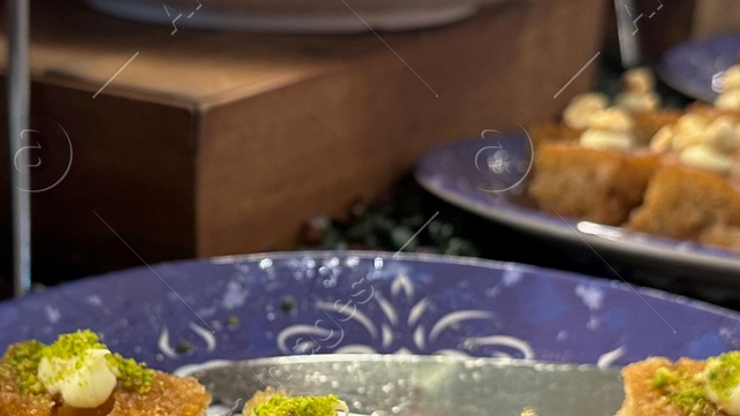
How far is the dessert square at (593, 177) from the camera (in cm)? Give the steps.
Edges: (531, 171), (645, 191)
True size ~ 3.9 cm
Size in pixels = sqrt((645 - 531)**2 + (191 - 171)**2) = 116 px
Focal length ~ 1380 px
Distance = focal length * true size / size in pixels = 1380 * 3.9 / 116 = 46.4 cm
